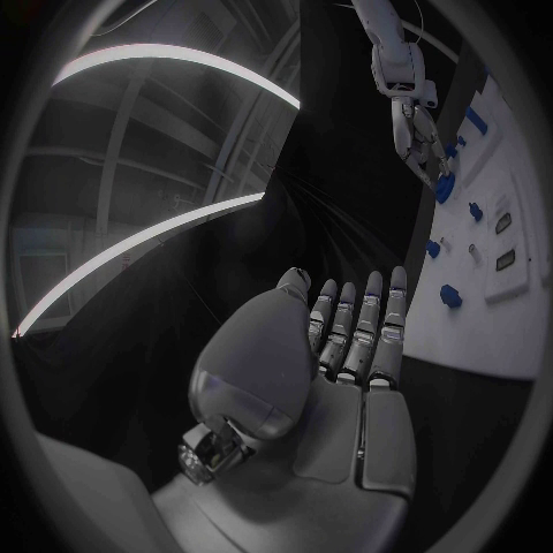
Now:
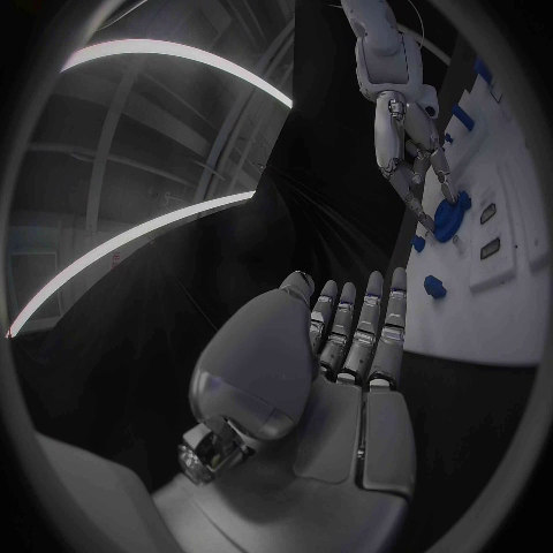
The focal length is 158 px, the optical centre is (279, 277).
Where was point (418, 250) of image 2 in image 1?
[433, 256]
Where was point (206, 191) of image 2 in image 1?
[215, 194]
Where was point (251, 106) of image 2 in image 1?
[259, 108]
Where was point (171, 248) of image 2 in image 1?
[181, 250]
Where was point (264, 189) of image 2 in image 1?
[273, 191]
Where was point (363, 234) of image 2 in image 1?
[373, 235]
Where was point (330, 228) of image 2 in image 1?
[340, 229]
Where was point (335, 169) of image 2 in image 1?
[345, 170]
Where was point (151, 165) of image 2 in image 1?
[160, 168]
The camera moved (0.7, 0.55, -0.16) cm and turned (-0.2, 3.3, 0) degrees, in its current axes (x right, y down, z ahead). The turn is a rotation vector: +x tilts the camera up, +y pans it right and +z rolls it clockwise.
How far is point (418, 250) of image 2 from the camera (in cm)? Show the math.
Match in image 1: (433, 256)
Lens distortion: too large to triangulate
Estimated depth ≈ 14.3 cm
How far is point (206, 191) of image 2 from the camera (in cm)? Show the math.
Match in image 1: (215, 194)
Lens distortion: too large to triangulate
Estimated depth ≈ 233.6 cm
